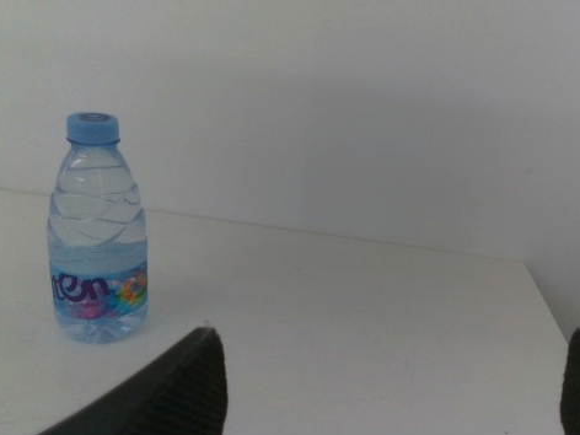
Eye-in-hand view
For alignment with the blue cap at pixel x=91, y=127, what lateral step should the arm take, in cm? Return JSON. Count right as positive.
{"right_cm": -18.7}
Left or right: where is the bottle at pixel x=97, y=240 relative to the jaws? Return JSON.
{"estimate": "left"}
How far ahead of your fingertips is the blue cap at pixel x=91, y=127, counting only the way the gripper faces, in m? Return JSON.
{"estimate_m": 0.263}
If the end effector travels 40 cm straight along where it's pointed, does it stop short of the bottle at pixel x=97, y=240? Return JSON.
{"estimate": false}
